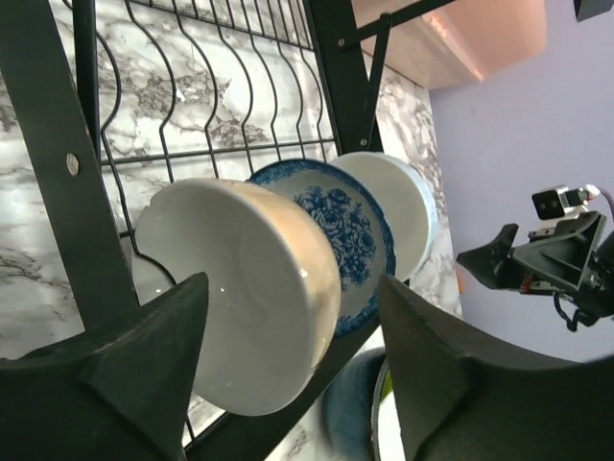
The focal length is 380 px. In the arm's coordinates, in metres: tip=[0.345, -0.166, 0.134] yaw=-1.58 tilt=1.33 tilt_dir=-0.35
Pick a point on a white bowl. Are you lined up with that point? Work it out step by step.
White bowl: at (221, 239)
Spot straight below the gripper: (293, 282)
Gap right in the image: about 0.002 m
Gap up in the image: about 0.026 m
Image right, in the arm's axes = (cos(yaw), sin(yaw)) = (cos(-1.58), sin(-1.58)) = (-0.009, -1.000)
Image up, in the arm's axes = (-sin(yaw), cos(yaw)) = (1.000, -0.009)
Move = gap right * image right + gap up * image up = 0.002 * (-0.009, -1.000) + 0.026 * (1.000, -0.009) = (0.026, -0.002) m
New position = tip + move = (0.345, -0.166) + (0.026, -0.002) = (0.371, -0.168) m
Length of the move = sqrt(0.026^2 + (-0.002)^2) = 0.026 m
Lined up (within 0.02 m)? 0.026 >= 0.02, so no
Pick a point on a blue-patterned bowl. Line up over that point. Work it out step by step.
Blue-patterned bowl: at (343, 208)
Spot straight below the gripper: (293, 282)
Gap right in the image: about 0.099 m
Gap up in the image: about 0.068 m
Image right, in the arm's axes = (cos(yaw), sin(yaw)) = (cos(-1.58), sin(-1.58)) = (-0.009, -1.000)
Image up, in the arm's axes = (-sin(yaw), cos(yaw)) = (1.000, -0.009)
Move = gap right * image right + gap up * image up = 0.099 * (-0.009, -1.000) + 0.068 * (1.000, -0.009) = (0.067, -0.100) m
New position = tip + move = (0.345, -0.166) + (0.067, -0.100) = (0.412, -0.266) m
Length of the move = sqrt(0.067^2 + (-0.100)^2) = 0.120 m
Lined up before moving (within 0.02 m)? 0.120 >= 0.02, so no
